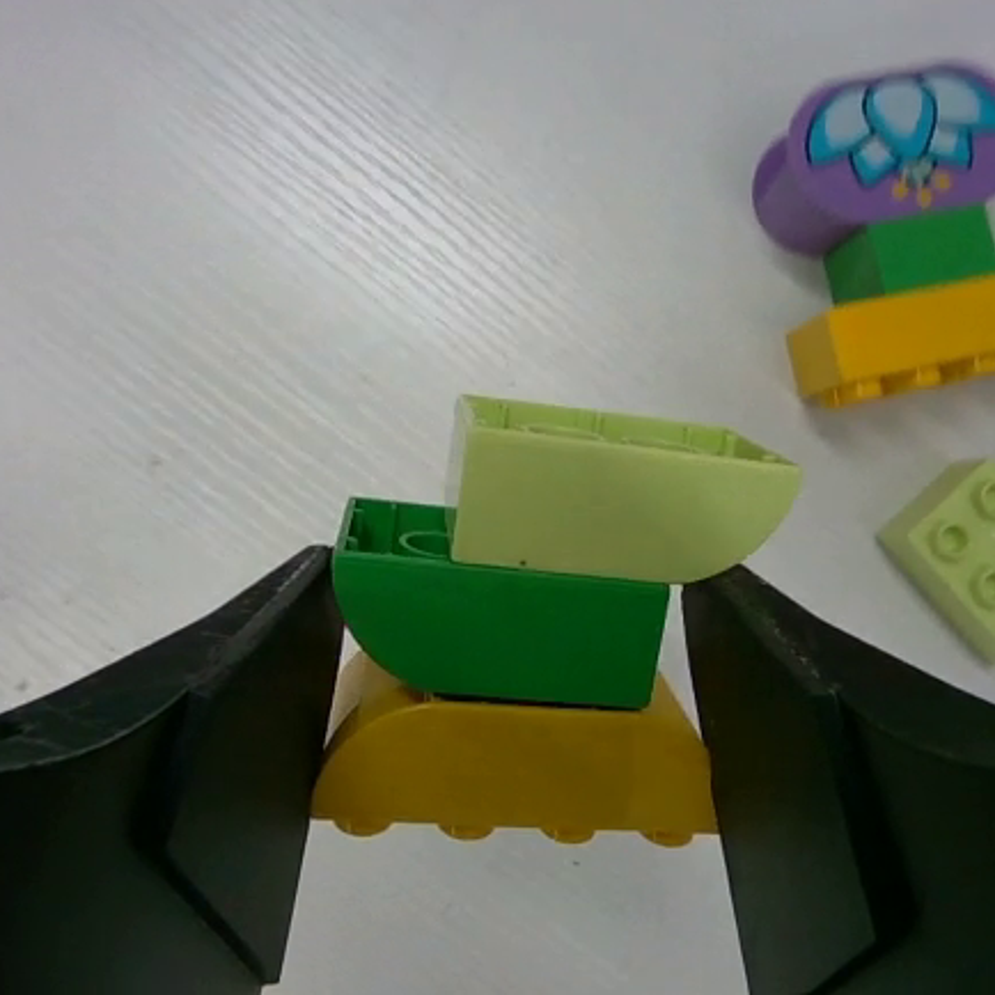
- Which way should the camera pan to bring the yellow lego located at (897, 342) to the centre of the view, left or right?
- Right
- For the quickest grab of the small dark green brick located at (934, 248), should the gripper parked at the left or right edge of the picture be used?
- Right
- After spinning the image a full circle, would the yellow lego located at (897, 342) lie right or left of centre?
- Right
